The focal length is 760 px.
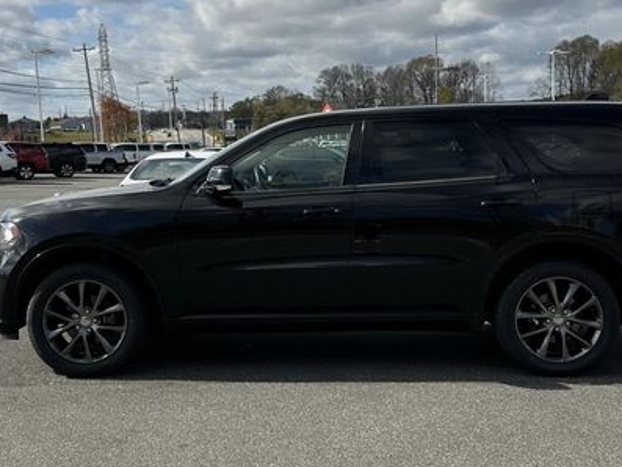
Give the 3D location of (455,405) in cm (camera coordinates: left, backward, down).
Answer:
(-86, -457, 103)

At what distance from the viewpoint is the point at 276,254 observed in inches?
202

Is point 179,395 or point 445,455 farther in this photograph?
point 179,395

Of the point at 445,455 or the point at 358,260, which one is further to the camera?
the point at 358,260

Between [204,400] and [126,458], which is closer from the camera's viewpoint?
[126,458]

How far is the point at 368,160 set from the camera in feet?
17.2

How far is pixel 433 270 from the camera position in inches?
200

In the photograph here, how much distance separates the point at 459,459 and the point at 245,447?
1.10m

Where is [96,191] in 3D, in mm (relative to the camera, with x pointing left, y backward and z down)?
(1569, -5649, -308)

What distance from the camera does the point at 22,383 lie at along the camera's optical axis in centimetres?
527

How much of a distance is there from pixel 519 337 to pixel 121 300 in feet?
8.85

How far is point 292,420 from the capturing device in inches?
173

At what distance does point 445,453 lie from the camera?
3.86m

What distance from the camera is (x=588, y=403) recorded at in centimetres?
456

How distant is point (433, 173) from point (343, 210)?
68 centimetres

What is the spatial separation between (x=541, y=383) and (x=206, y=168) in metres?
2.68

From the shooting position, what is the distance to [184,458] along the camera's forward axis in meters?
3.92

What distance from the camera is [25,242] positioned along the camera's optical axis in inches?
208

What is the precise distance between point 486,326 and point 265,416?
2.62m

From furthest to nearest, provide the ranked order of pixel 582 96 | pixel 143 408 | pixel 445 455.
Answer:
pixel 582 96 > pixel 143 408 > pixel 445 455

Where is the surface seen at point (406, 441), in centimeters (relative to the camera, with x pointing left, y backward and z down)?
(-50, -404, 109)

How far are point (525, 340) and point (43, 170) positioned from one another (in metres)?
38.1

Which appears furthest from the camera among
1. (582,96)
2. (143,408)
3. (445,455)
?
(582,96)
